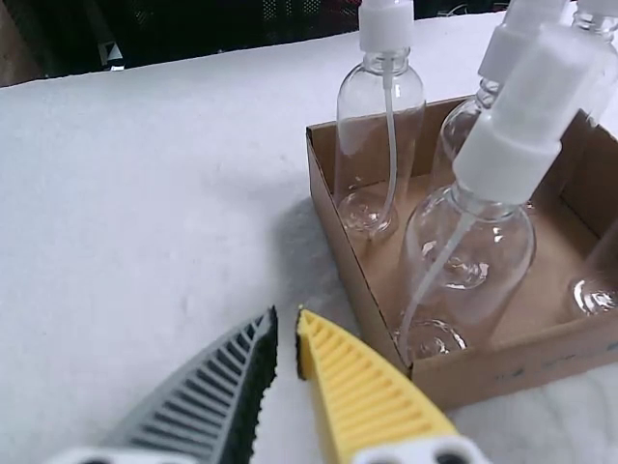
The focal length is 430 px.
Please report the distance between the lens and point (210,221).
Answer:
Around 29.4 centimeters.
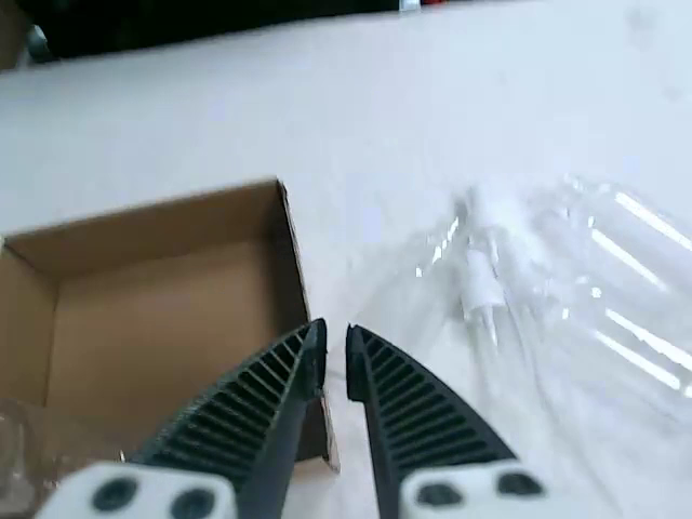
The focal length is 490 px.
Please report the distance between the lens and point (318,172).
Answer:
Around 36.0 centimeters.
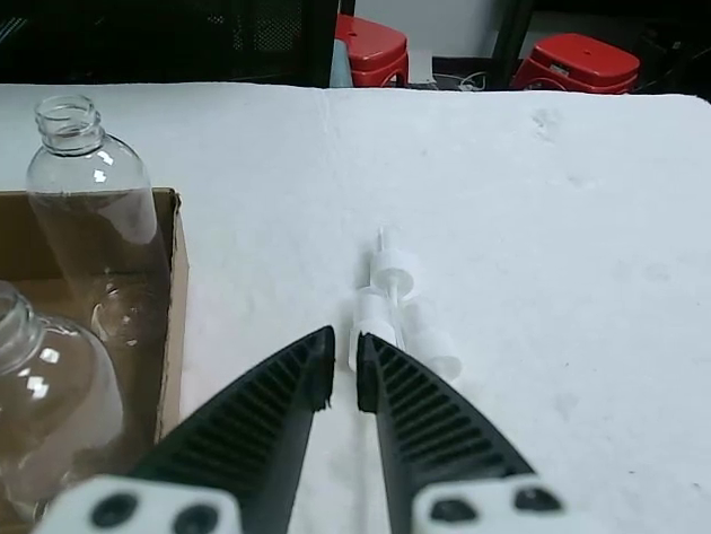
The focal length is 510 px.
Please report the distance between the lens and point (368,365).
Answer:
Around 12.9 centimeters.
